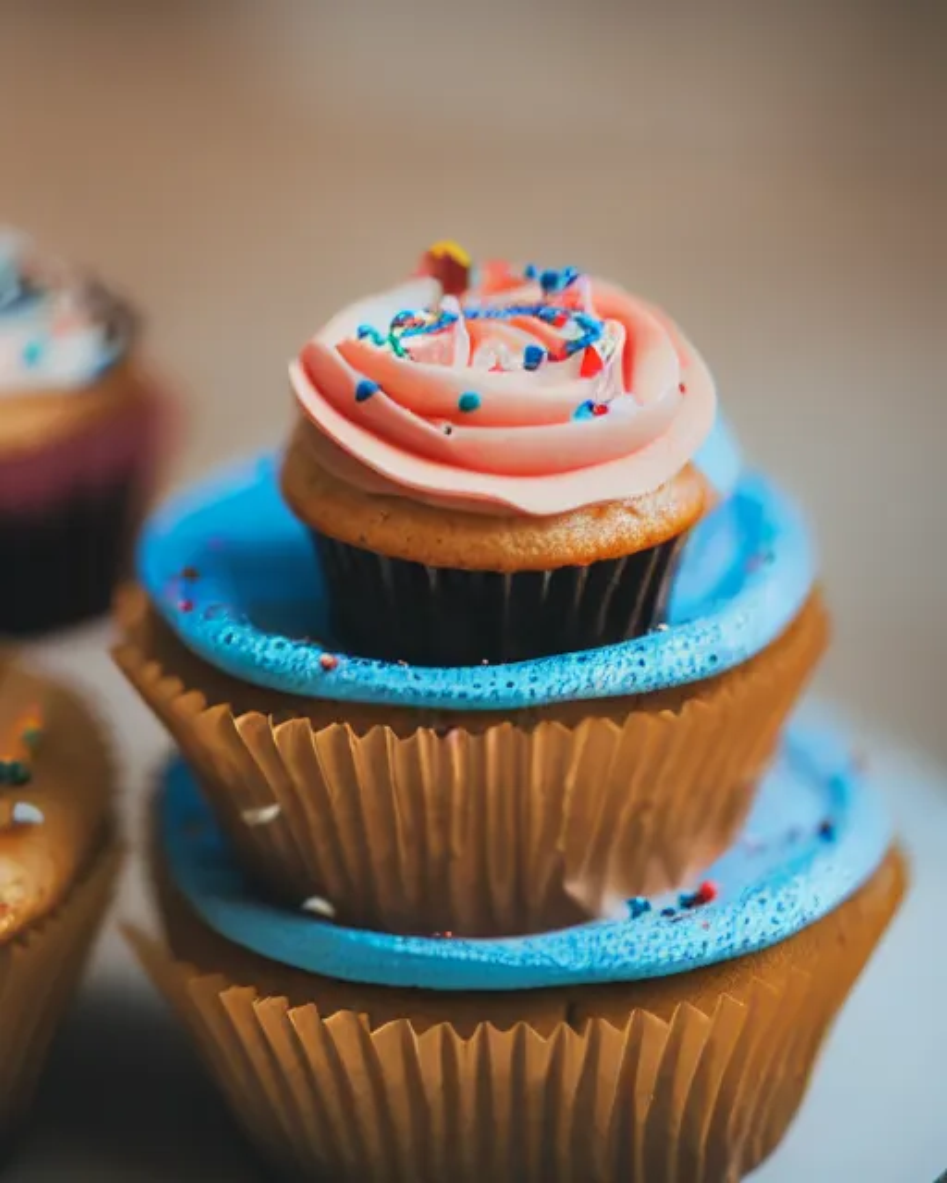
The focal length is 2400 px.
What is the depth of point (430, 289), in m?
0.27
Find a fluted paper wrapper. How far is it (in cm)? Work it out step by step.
Location: (489, 797)
Endpoints: (217, 814), (755, 780)
Size in pixels = √((755 − 217)² + (814 − 780)²) = 539 px
Actual size ≈ 5.8 cm
Depth = focal length × actual size ÷ size in pixels = 2400 × 5.8 ÷ 539 = 25.8 cm
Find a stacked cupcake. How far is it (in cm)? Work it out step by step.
Location: (504, 755)
Endpoints: (444, 244), (548, 1176)
Size in pixels = √((548 − 444)² + (1176 − 244)²) = 938 px
Actual size ≈ 10.0 cm
Depth = focal length × actual size ÷ size in pixels = 2400 × 10.0 ÷ 938 = 25.6 cm
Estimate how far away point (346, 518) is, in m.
0.25
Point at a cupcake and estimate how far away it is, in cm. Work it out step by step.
Location: (467, 736)
Endpoints: (139, 692), (777, 736)
Size in pixels = √((777 − 139)² + (736 − 692)²) = 640 px
Actual size ≈ 6.9 cm
Depth = focal length × actual size ÷ size in pixels = 2400 × 6.9 ÷ 640 = 25.9 cm
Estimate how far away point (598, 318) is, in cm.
26.1
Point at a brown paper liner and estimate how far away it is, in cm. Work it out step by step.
Location: (522, 1058)
Endpoints: (211, 1069), (816, 1052)
Size in pixels = √((816 − 211)² + (1069 − 1052)²) = 605 px
Actual size ≈ 6.5 cm
Depth = focal length × actual size ÷ size in pixels = 2400 × 6.5 ÷ 605 = 25.8 cm
